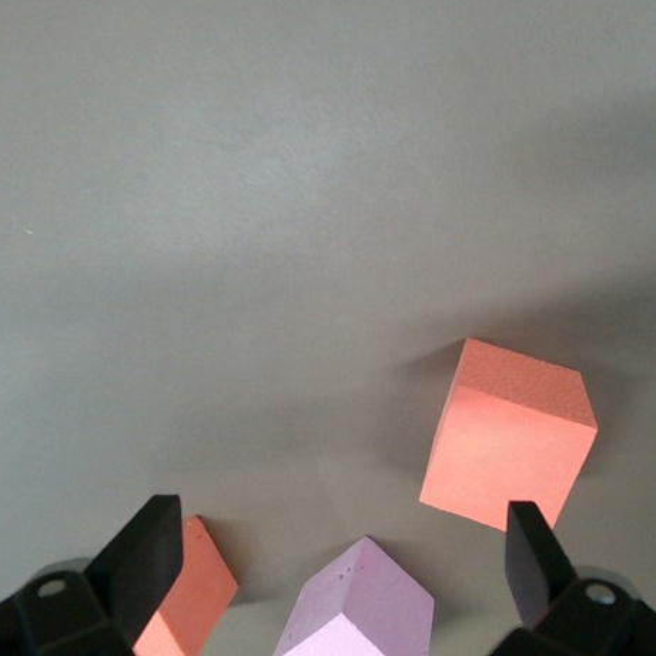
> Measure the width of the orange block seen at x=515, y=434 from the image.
61 millimeters
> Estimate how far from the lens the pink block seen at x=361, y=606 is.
289 millimeters
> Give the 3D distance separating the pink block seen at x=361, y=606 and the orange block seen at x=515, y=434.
136 millimeters
